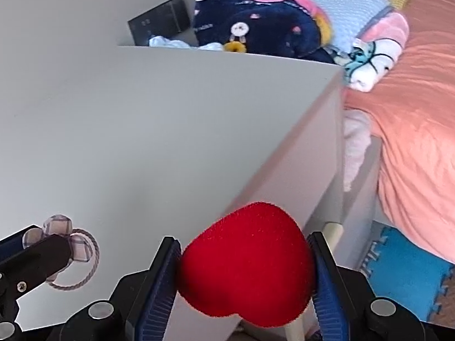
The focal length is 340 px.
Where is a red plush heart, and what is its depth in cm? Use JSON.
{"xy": [249, 265], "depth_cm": 10.0}
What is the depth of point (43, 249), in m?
0.142
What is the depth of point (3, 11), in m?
0.449
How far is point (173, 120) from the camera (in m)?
0.393
